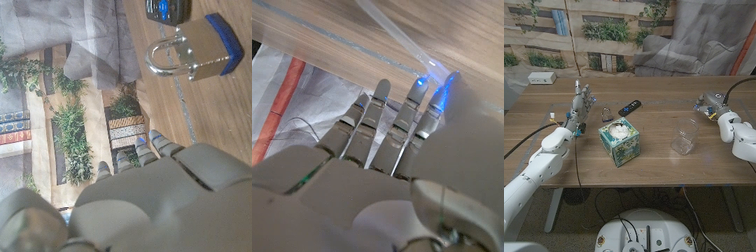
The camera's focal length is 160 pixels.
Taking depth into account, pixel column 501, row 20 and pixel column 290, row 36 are 0.36 metres apart.
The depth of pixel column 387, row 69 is 0.29 metres.
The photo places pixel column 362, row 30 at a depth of 0.20 metres.
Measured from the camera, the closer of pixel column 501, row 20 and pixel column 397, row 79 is pixel column 501, row 20.
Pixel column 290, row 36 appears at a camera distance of 0.34 metres.
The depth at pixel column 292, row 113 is 0.50 metres.
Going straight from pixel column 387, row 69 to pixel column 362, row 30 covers 0.09 metres.
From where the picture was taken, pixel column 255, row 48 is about 0.52 metres away.
